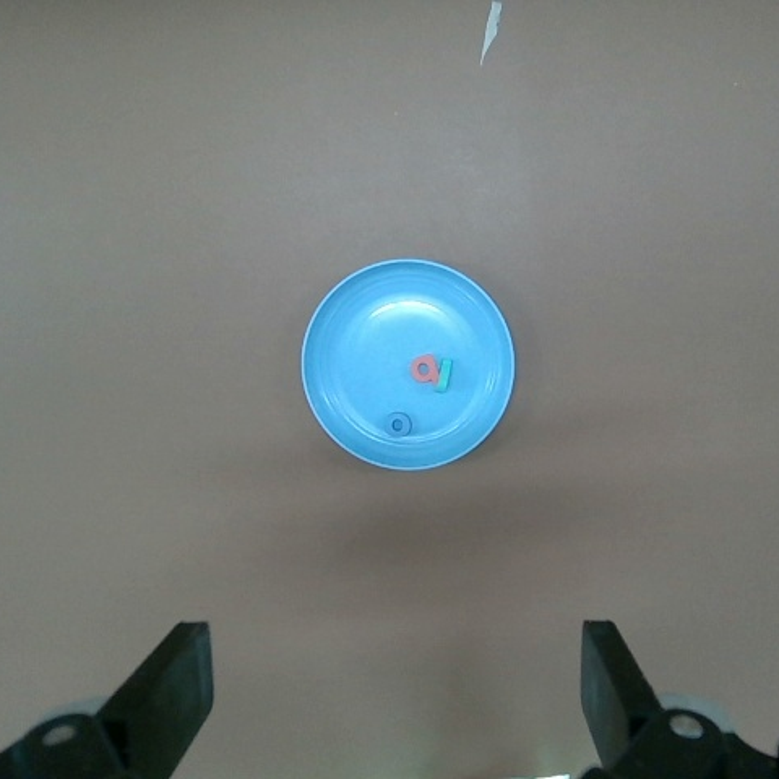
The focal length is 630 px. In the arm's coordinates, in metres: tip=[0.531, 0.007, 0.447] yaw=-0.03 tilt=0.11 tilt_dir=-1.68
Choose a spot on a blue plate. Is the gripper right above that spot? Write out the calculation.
Blue plate: pixel (409, 364)
Spot straight below the gripper: (431, 369)
Error right in the picture ~ -0.021 m
Error up in the picture ~ 0.005 m
Picture right, in the arm's axes = (cos(yaw), sin(yaw)) = (cos(-0.03), sin(-0.03)) = (1.000, -0.030)
Picture up, in the arm's axes = (-sin(yaw), cos(yaw)) = (0.030, 1.000)
Move = error right * picture right + error up * picture up = -0.021 * (1.000, -0.030) + 0.005 * (0.030, 1.000) = (-0.021, 0.006) m
Target = tip + move = (0.531, 0.007) + (-0.021, 0.006) = (0.510, 0.013) m
Distance to move = sqrt((-0.021)**2 + 0.006**2) = 0.022 m
Lined up (within 0.02 m)? 0.022 >= 0.02, so no
